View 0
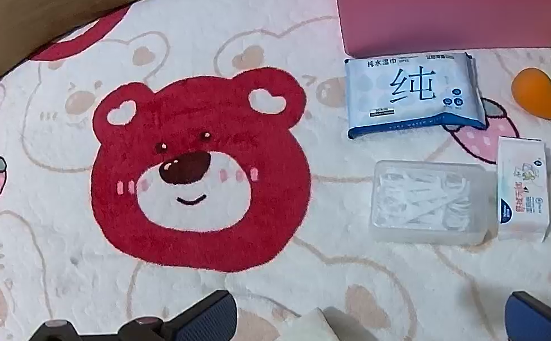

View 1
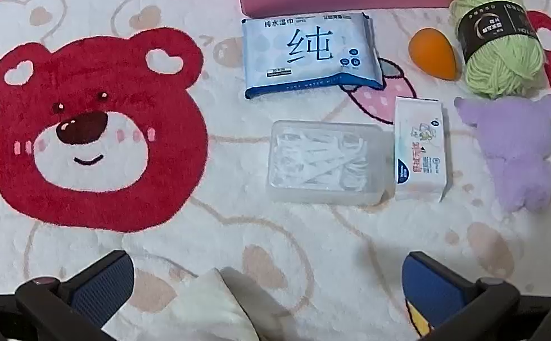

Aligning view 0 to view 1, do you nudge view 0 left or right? Left.
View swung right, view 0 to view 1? Yes.
